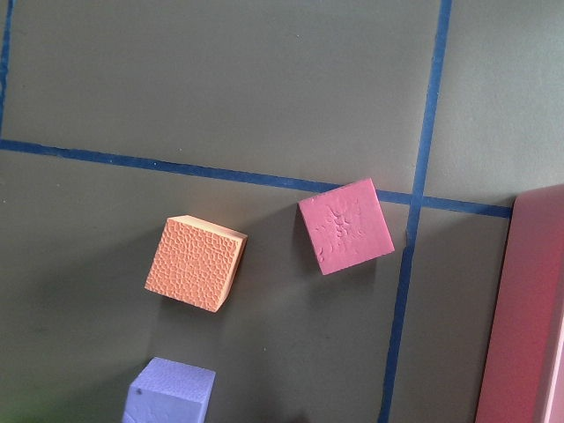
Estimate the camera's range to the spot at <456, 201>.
37.5 cm.
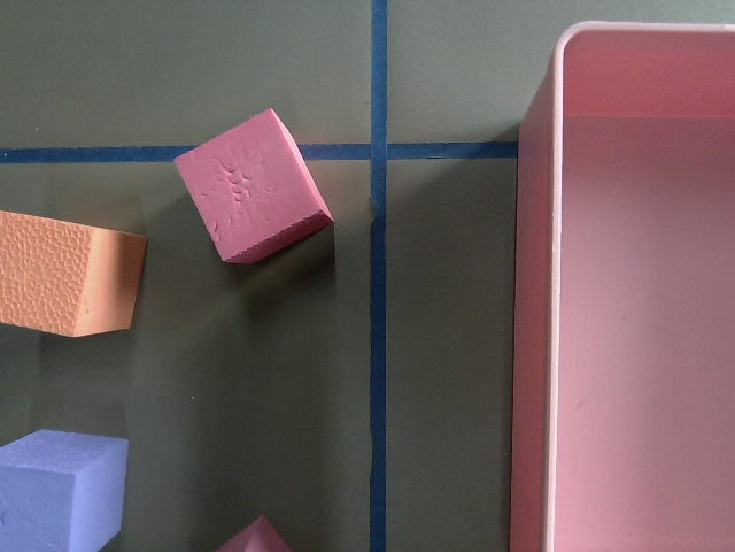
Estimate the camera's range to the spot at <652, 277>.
32.8 cm.
